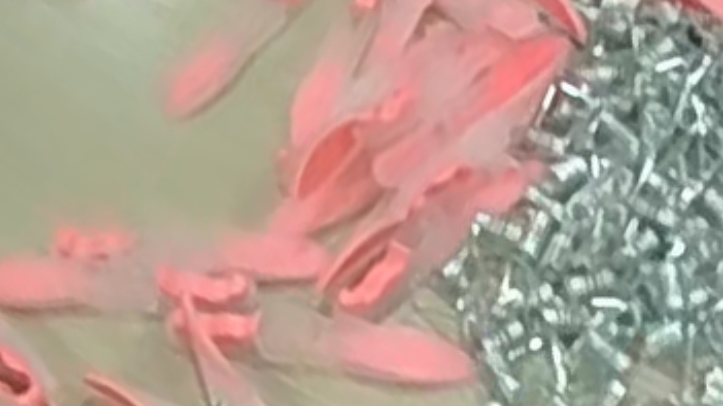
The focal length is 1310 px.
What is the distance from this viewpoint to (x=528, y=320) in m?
0.338

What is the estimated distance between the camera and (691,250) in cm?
34.7

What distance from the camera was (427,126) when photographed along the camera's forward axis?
1.198ft

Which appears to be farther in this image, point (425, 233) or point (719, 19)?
point (719, 19)

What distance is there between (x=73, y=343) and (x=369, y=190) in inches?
3.54

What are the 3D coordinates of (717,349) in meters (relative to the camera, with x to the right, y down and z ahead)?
(0.087, 0.036, 0.324)

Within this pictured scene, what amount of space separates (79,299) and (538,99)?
142 millimetres

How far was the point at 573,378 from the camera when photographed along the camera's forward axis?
12.95 inches

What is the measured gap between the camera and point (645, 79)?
385 mm

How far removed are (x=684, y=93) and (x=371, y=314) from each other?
0.377ft

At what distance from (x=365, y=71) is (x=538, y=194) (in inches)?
2.88

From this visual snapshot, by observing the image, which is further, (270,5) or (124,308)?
(270,5)

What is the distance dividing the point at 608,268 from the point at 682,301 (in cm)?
2.3

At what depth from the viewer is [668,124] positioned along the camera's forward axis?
0.375 m

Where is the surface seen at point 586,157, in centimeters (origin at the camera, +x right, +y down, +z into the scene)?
(6.4, -1.3, 37.2)

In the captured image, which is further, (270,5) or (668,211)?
(270,5)

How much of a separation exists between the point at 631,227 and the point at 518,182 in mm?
35

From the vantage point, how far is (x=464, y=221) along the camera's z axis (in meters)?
0.360

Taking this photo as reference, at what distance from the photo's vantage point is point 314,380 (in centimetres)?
33.3

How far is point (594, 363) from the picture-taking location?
329 mm

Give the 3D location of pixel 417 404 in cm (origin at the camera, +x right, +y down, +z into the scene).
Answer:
(1.4, 5.0, 32.8)
